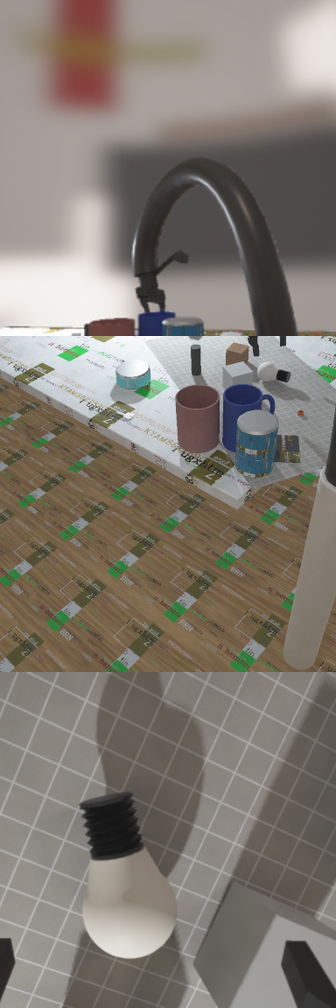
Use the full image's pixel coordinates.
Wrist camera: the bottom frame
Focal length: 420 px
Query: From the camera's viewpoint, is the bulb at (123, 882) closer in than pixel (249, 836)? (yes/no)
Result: Yes
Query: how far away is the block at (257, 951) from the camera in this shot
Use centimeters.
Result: About 18.6 centimeters from the camera.
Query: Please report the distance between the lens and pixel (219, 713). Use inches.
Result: Depth: 8.5 inches.
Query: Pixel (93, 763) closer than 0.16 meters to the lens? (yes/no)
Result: No
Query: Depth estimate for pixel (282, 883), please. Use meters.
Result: Pixel (282, 883) sits about 0.240 meters away.
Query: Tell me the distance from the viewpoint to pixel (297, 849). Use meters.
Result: It's about 0.239 meters away.
